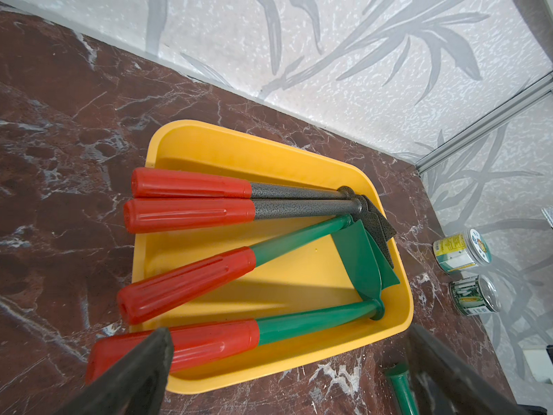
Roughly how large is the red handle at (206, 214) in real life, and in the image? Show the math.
Actual span ≈ 11.3 cm
Opposite edges: (124, 216), (254, 214)
Span in pixels = sqrt((254 - 124)^2 + (216 - 214)^2) = 130 px
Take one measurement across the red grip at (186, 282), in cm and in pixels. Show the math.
Actual span ≈ 2.4 cm
Opposite edges: (180, 267), (193, 298)
Span in pixels = sqrt((193 - 180)^2 + (298 - 267)^2) = 34 px
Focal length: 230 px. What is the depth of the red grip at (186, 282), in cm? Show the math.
Distance from the camera = focal length * actual span / span in pixels = 230 * 2.4 / 34 = 16.2 cm
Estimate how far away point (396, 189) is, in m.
0.617
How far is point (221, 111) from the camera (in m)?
0.399
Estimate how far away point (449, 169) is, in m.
0.748
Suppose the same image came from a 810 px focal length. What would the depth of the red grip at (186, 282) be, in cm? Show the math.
Distance from the camera = focal length * actual span / span in pixels = 810 * 2.4 / 34 = 57.2 cm
